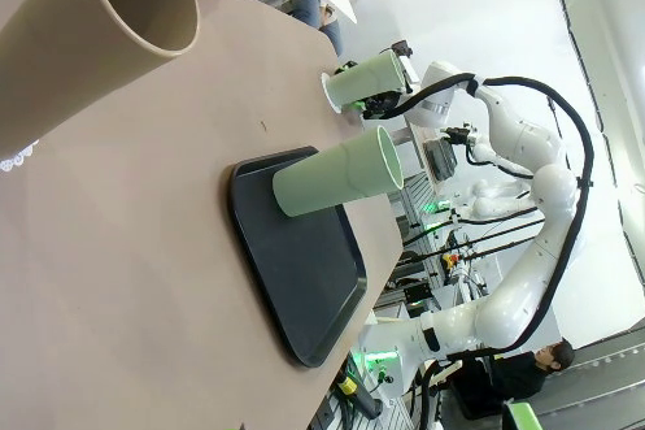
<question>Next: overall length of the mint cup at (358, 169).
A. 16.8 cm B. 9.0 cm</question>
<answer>A</answer>
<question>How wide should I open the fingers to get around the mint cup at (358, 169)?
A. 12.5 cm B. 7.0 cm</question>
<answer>B</answer>
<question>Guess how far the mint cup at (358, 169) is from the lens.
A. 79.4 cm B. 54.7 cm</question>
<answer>B</answer>
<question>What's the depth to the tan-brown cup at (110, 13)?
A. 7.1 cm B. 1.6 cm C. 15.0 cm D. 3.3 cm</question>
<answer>C</answer>
